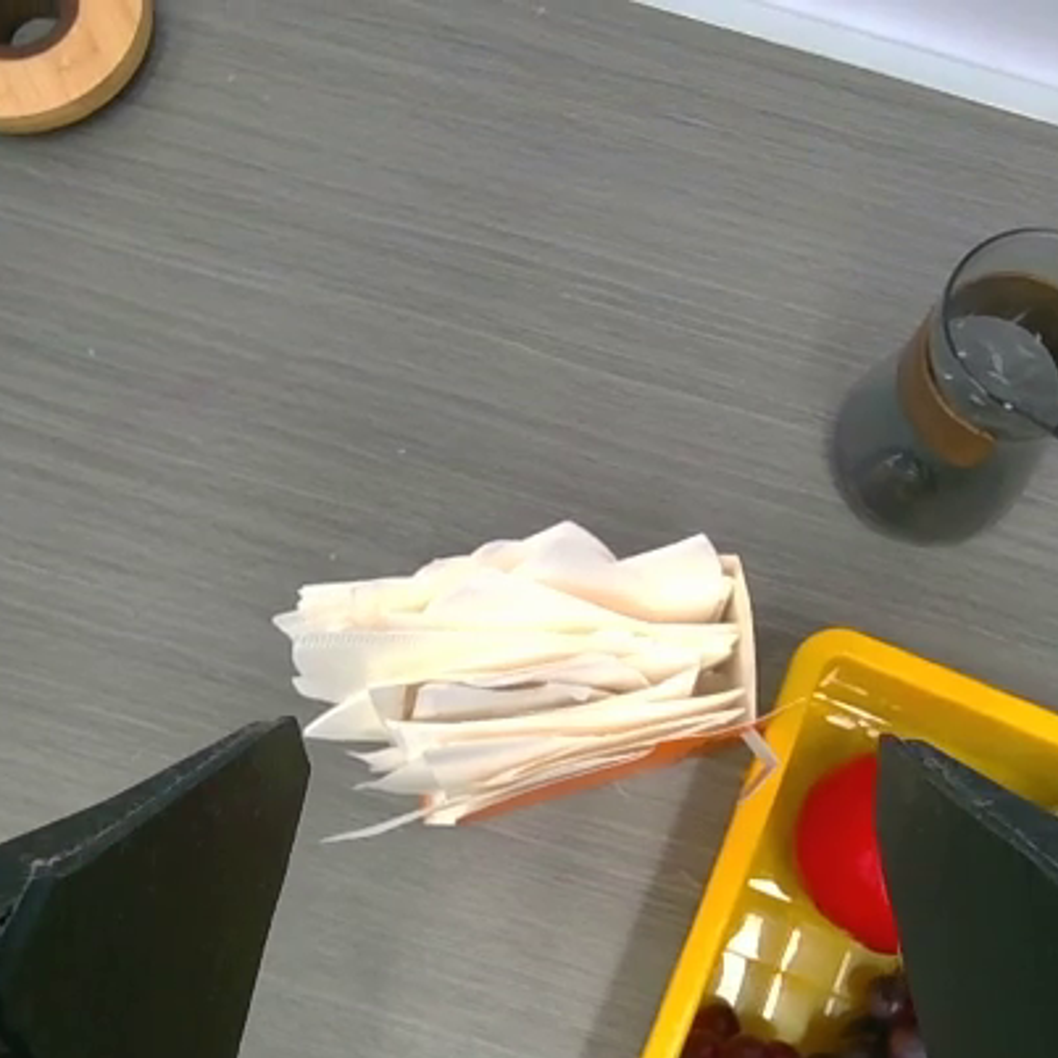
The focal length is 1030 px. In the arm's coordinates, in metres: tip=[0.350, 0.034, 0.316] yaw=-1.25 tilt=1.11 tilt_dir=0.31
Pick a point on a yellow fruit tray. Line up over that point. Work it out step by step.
Yellow fruit tray: at (764, 954)
Spot straight below the gripper: (579, 837)
Error right in the picture ≈ 0.077 m
Error up in the picture ≈ -0.047 m
Picture right, in the arm's axes = (cos(yaw), sin(yaw)) = (cos(-1.25), sin(-1.25)) = (0.315, -0.949)
Picture up, in the arm's axes = (-sin(yaw), cos(yaw)) = (0.949, 0.315)
Move = error right * picture right + error up * picture up = 0.077 * (0.315, -0.949) + (-0.047) * (0.949, 0.315) = (-0.020, -0.088) m
Goal = tip + move = (0.350, 0.034) + (-0.020, -0.088) = (0.330, -0.054) m
Length of the move = sqrt((-0.020)^2 + (-0.088)^2) = 0.090 m
Already lined up (within 0.02 m)? 0.090 >= 0.02, so no
